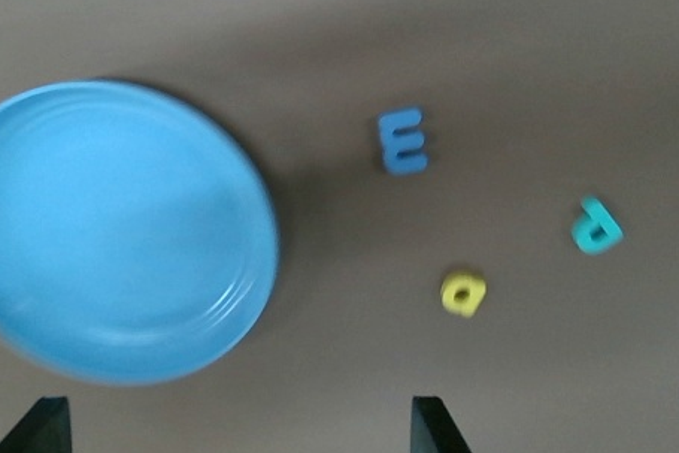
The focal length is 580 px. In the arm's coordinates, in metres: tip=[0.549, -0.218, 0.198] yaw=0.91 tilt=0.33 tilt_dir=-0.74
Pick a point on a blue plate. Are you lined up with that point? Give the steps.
Blue plate: pixel (106, 227)
Going straight down, the gripper lands at: (269, 161)
Gap right in the picture: about -0.101 m
Gap up in the picture: about -0.040 m
Picture right, in the arm's axes = (cos(yaw), sin(yaw)) = (cos(0.91), sin(0.91)) = (0.614, 0.790)
Picture up, in the arm's axes = (-sin(yaw), cos(yaw)) = (-0.790, 0.614)
Move = gap right * picture right + gap up * picture up = -0.101 * (0.614, 0.790) + (-0.040) * (-0.790, 0.614) = (-0.030, -0.104) m
New position = tip + move = (0.549, -0.218) + (-0.030, -0.104) = (0.519, -0.322) m
Length of the move = sqrt((-0.030)^2 + (-0.104)^2) = 0.108 m
Lined up (within 0.02 m)? 0.108 >= 0.02, so no
